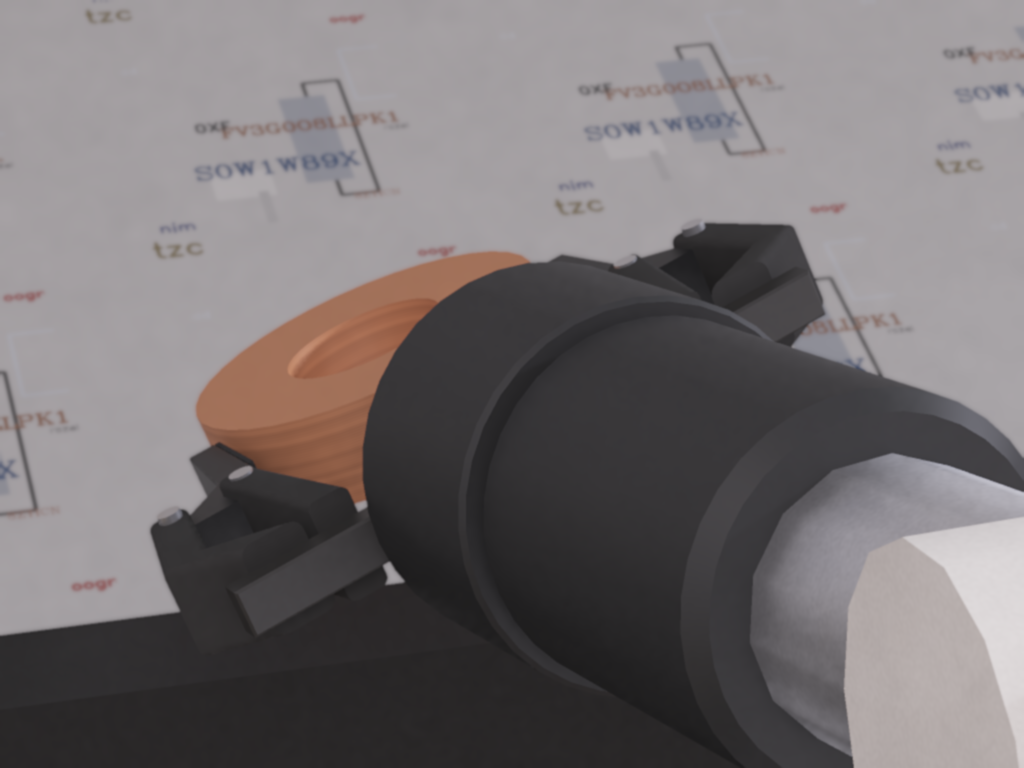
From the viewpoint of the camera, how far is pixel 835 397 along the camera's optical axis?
19.57 inches

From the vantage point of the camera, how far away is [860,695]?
451 mm

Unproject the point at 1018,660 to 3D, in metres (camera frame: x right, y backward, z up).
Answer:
(0.058, -0.408, -0.032)

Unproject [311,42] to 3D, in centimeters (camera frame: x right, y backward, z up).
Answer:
(-14.4, -254.5, 24.5)

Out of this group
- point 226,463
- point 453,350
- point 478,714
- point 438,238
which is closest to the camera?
point 453,350

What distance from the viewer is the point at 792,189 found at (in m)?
2.446

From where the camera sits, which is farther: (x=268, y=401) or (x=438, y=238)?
(x=438, y=238)

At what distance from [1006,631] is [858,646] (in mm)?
42

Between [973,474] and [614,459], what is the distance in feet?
0.176

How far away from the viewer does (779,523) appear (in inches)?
19.42

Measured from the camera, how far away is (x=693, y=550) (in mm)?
492

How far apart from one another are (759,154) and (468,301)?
6.213ft

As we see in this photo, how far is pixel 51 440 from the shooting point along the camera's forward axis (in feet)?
7.211

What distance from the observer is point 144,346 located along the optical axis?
2.273 m

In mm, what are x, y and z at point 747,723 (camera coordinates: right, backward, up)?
(33, -497, -48)

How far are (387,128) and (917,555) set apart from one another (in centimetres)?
206.0

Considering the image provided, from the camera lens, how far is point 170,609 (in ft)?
6.856

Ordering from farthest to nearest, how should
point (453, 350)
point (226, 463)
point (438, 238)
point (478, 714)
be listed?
point (438, 238), point (478, 714), point (226, 463), point (453, 350)

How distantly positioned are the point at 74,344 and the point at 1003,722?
1.895m

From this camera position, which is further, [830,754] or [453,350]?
[453,350]

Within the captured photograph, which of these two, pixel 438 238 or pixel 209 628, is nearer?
pixel 209 628

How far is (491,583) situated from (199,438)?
65.12 inches

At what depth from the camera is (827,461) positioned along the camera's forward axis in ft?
1.624
